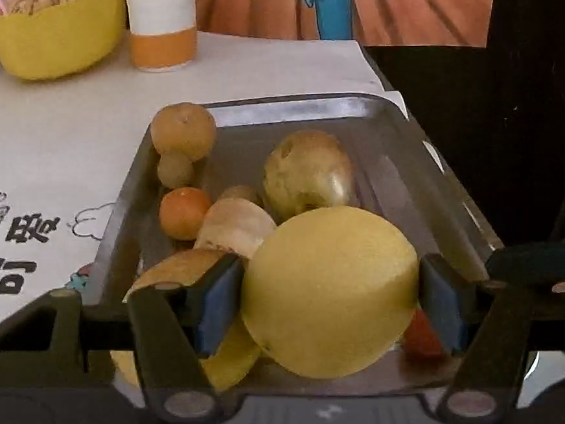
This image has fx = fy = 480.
Determine the physical width of the lemon at (x=328, y=296).
(1) 0.108m
(2) 0.076m
(3) 0.053m
(4) 0.154m
Answer:
3
What distance separates the lemon at (x=328, y=296) from the camera?
(1) 0.124m
(2) 0.265m
Answer:
1
